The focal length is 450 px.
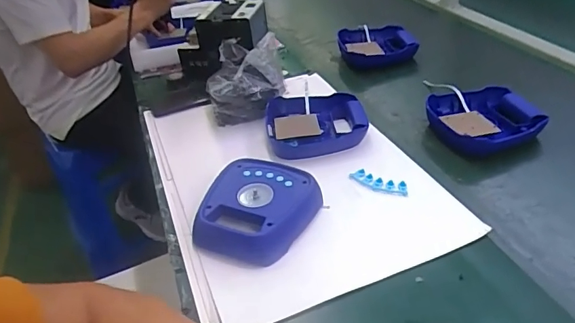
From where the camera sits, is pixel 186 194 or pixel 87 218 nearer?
pixel 186 194

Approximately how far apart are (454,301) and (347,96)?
1.432 feet

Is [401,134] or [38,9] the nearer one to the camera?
[401,134]

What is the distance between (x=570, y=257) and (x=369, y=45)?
674mm

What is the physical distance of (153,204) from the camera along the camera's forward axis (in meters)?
1.354

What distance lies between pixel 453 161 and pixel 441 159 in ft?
0.069

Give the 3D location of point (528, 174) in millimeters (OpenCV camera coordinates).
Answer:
(394, 22, 738)

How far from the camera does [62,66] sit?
1.037 m

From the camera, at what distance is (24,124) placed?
2143 mm

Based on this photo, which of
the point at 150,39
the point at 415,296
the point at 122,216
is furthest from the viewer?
the point at 122,216

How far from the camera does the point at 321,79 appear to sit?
1029mm

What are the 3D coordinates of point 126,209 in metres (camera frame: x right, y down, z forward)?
(-0.504, 0.150, 1.412)

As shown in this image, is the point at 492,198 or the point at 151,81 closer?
the point at 492,198

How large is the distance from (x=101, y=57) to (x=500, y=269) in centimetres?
91.0

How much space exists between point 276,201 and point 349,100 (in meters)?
0.305

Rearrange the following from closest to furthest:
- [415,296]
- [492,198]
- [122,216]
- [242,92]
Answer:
[415,296] → [492,198] → [242,92] → [122,216]

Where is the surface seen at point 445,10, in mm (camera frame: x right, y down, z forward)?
(462, -442, 1322)

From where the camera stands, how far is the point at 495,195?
0.748 metres

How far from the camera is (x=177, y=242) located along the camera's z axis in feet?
2.082

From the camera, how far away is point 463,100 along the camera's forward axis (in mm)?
844

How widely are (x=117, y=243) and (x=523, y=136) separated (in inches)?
52.63

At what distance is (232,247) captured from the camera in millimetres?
608

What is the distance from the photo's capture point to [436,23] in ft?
4.361
